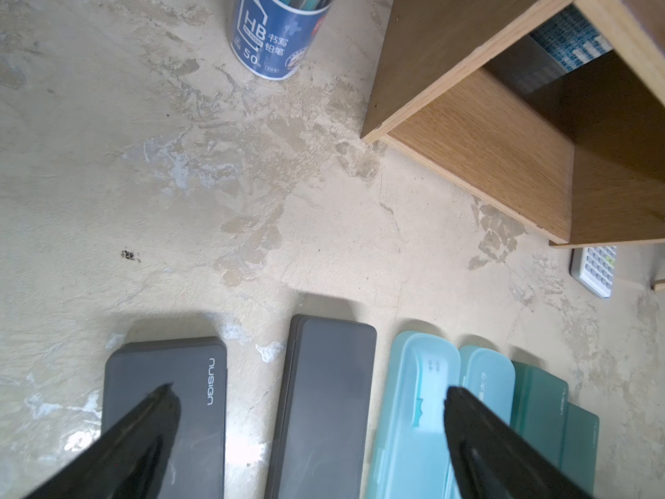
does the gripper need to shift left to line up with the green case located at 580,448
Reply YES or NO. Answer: NO
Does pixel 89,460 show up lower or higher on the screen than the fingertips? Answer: lower
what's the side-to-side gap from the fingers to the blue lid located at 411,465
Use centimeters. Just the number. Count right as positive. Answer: 8.4
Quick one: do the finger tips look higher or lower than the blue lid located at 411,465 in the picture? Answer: higher
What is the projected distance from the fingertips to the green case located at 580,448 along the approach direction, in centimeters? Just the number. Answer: 12.6
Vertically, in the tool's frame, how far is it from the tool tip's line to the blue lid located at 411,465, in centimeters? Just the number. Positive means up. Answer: -18.2
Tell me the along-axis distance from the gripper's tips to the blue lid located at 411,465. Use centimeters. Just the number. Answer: 7.1
